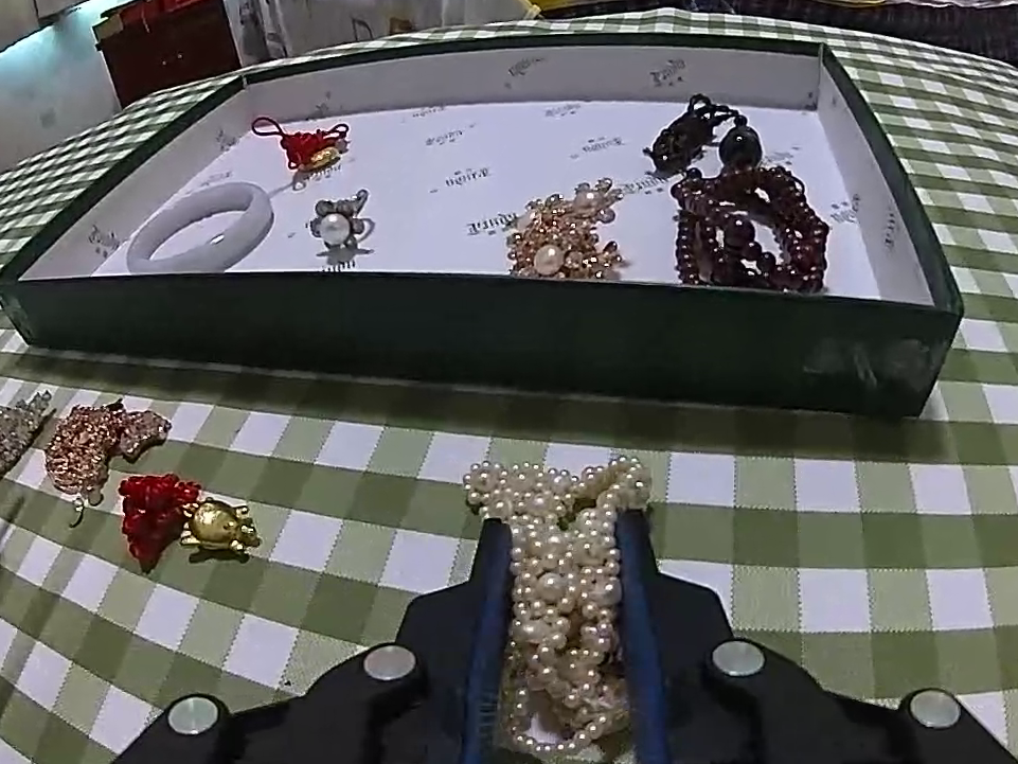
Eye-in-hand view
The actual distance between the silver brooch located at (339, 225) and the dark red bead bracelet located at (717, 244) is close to 12.8 cm.
